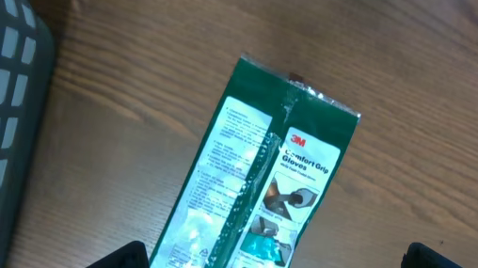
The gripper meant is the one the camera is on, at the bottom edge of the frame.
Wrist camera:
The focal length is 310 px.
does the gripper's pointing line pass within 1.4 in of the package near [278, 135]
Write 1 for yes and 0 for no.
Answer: 0
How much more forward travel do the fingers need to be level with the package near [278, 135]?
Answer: 8.3 in
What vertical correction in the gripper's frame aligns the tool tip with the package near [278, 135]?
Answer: 1.9 in down
